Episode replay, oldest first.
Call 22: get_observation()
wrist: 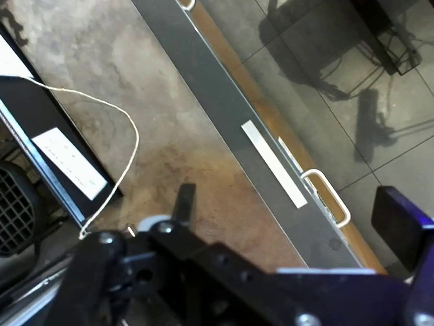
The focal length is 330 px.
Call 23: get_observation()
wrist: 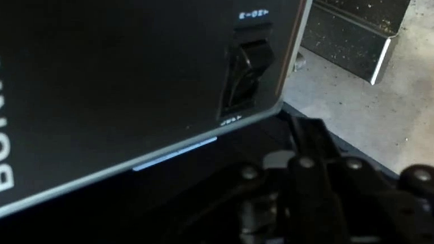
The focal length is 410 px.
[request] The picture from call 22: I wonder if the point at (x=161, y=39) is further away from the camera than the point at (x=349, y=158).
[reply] no
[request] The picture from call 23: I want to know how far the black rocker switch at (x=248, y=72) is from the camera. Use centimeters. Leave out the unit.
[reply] 17.3
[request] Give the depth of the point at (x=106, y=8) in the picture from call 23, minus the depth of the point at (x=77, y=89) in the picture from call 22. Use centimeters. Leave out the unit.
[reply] -32.8
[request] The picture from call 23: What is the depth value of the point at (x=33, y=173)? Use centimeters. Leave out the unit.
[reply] 13.7
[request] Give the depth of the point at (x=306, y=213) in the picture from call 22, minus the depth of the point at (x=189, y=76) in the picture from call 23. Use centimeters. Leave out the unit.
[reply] 25.4
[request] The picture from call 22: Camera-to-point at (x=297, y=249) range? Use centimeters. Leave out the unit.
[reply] 42.5
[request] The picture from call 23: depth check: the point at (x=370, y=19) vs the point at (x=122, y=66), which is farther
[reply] point at (x=370, y=19)
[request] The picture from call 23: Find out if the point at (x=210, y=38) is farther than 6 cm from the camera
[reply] yes
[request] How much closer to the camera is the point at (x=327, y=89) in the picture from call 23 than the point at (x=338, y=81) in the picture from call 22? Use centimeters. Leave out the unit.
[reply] 82.9
